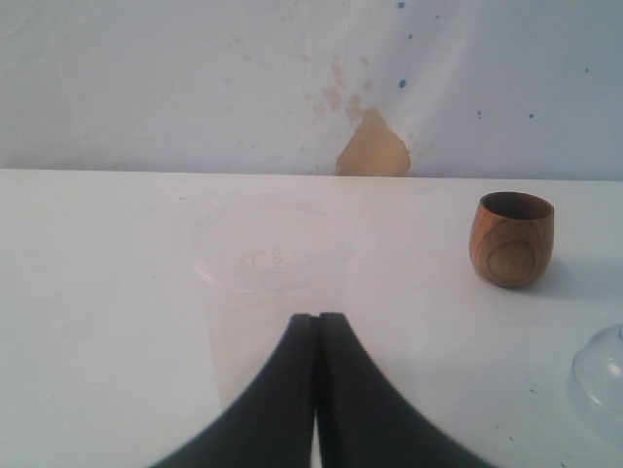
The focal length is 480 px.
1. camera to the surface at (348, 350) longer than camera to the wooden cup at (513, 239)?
No
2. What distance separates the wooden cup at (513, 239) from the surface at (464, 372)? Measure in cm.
Best guess: 13.6 cm.
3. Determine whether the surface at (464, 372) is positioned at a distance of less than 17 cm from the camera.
No
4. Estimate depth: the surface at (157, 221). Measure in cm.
Maybe 61.4 cm.
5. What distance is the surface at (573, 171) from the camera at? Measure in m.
The camera is 0.764 m from the surface at (573, 171).
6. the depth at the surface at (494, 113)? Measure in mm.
Somewhere near 740 mm.
